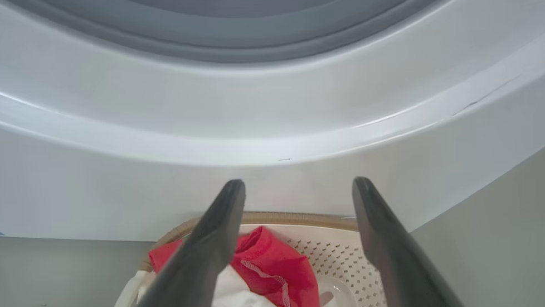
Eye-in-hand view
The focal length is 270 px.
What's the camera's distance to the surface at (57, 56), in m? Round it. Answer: about 0.20 m
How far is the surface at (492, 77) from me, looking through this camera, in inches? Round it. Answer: about 7 in
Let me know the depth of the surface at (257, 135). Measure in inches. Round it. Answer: about 10 in
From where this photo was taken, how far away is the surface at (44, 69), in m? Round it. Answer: about 0.21 m
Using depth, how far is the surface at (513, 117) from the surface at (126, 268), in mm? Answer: about 463 mm
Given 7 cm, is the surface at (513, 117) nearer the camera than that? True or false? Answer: false
